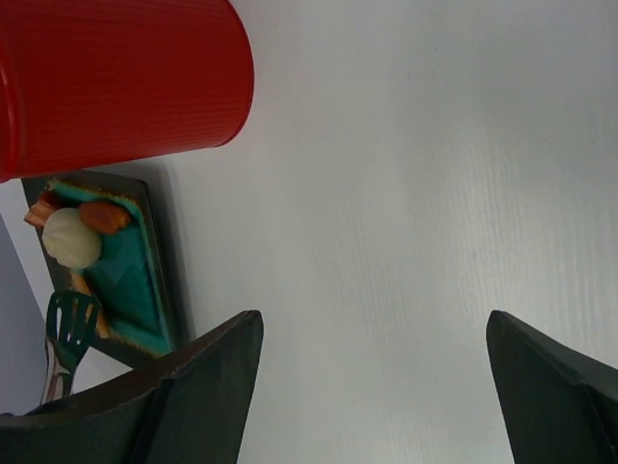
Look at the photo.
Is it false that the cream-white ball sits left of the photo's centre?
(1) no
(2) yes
1
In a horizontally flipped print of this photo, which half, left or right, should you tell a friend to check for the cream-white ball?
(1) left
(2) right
2
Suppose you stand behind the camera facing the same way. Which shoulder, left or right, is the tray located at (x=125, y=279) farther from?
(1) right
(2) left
1
